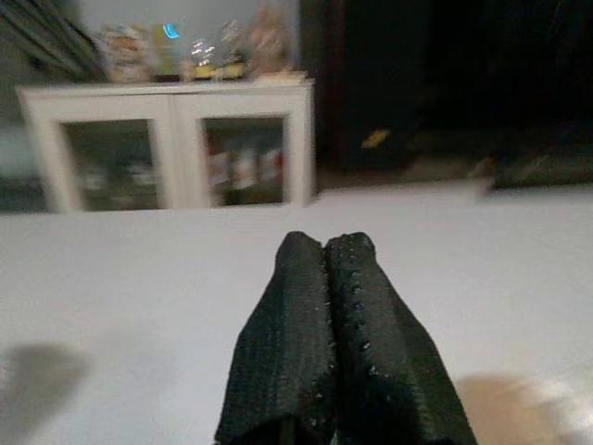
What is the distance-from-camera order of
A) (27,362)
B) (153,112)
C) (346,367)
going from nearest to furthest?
(346,367) → (27,362) → (153,112)

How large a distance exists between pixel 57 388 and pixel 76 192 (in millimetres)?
866

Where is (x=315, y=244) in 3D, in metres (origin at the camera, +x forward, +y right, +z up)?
(0.090, 0.005, -0.006)

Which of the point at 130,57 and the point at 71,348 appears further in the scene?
the point at 130,57

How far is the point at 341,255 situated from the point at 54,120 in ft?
3.688

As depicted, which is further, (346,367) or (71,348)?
(71,348)

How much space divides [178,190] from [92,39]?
1.775 ft

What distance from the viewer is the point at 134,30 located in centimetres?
113.3

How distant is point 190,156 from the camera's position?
3.423ft

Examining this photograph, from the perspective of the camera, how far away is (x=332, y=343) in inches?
2.42

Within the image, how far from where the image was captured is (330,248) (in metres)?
0.090

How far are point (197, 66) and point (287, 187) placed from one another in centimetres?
47.8

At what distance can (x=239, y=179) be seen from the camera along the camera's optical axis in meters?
1.128

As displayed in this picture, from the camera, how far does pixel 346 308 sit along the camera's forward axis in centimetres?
6.7

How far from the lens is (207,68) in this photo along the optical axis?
117.4 cm

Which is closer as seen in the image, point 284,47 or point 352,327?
point 352,327

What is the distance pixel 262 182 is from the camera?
3.740ft

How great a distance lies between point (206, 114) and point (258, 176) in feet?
0.777

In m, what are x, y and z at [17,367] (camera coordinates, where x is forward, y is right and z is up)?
(0.336, -0.248, -0.133)

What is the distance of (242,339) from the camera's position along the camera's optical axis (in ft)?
0.218

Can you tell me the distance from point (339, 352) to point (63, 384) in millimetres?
345

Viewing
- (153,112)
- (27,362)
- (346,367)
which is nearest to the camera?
(346,367)

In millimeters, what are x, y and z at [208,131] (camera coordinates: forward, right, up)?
(1045, -241, 239)
